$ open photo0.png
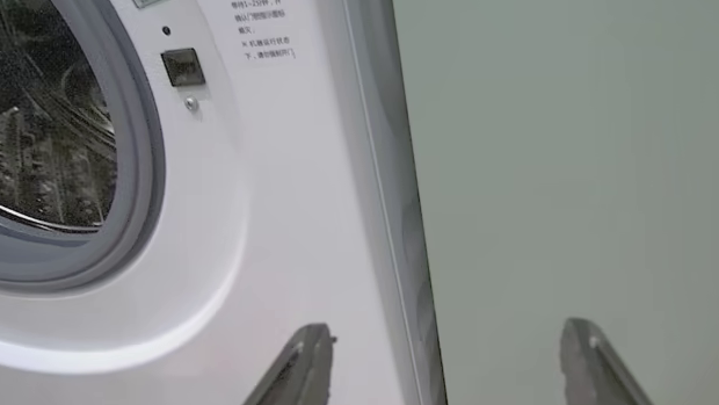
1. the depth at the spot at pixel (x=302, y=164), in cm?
37.6 cm
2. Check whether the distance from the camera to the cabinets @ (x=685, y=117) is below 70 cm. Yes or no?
yes
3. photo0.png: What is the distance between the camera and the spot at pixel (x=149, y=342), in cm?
52.3 cm
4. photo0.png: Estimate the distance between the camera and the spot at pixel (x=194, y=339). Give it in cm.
48.8 cm
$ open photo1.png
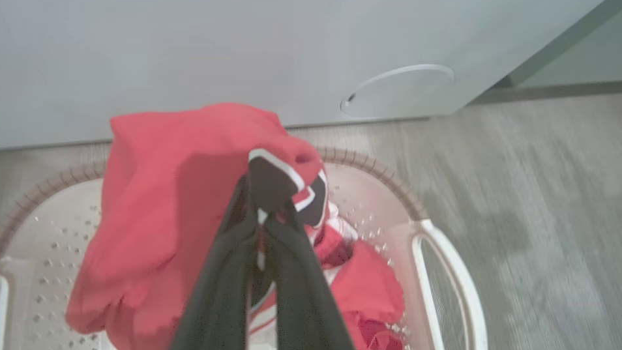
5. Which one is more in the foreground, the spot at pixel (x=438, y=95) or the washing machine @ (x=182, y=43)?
the washing machine @ (x=182, y=43)
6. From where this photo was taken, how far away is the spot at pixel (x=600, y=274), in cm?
44.8 cm
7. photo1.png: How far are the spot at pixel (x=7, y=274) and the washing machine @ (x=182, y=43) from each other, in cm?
19.5 cm
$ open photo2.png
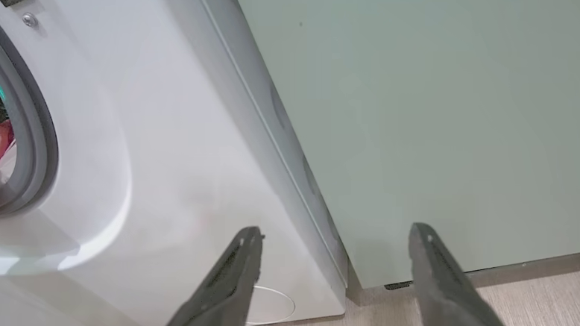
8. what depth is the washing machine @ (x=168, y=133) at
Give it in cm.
29.0 cm
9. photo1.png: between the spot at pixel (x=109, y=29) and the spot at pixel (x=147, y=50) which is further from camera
the spot at pixel (x=147, y=50)
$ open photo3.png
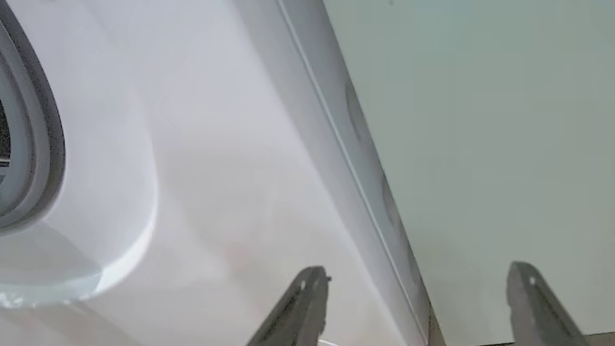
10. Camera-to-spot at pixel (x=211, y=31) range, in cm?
23.4 cm
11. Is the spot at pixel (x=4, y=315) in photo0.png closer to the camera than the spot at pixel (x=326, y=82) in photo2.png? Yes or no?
no
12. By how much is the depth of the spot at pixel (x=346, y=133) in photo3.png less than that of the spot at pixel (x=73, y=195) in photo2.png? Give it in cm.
9.9 cm
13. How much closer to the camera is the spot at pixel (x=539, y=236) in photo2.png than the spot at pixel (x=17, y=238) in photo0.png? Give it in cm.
20.1 cm
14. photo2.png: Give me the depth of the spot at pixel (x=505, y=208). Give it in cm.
33.2 cm
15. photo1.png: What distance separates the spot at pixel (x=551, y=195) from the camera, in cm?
46.8 cm
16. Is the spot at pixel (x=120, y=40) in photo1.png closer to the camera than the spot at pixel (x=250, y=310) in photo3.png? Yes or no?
yes
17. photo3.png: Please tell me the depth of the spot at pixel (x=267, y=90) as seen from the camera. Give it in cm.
24.9 cm
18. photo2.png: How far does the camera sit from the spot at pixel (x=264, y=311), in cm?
49.2 cm
